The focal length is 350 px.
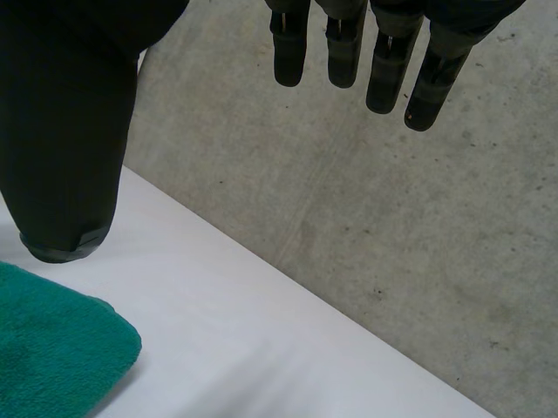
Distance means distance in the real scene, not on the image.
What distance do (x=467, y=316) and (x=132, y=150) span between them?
0.865 m

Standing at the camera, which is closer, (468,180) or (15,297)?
(15,297)

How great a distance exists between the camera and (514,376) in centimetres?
56.7

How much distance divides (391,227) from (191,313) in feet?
1.300

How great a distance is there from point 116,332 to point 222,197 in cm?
52.8

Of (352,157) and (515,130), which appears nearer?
(515,130)

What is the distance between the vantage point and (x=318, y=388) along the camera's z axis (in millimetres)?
426

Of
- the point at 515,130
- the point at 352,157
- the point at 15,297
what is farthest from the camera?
the point at 352,157

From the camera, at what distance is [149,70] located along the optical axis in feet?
2.945

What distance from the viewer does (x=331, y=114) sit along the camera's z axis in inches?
27.33

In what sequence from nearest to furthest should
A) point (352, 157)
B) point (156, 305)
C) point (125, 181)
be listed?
point (156, 305) → point (352, 157) → point (125, 181)

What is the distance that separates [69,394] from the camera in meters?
0.237

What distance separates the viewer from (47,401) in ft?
0.743

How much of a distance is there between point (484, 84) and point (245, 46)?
0.492 metres

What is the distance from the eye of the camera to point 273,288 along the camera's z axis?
0.639m

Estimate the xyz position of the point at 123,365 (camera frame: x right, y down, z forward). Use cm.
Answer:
(-12.4, 12.9, 27.6)

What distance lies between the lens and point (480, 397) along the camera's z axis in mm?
587

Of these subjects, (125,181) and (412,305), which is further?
(125,181)

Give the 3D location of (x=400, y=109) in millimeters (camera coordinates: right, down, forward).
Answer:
(232, -181, 637)

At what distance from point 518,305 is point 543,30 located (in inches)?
17.65

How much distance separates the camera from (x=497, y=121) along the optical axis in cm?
57.4

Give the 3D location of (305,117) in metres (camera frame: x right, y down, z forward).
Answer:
(0.062, -0.186, 0.717)

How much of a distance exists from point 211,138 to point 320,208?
31.6 centimetres
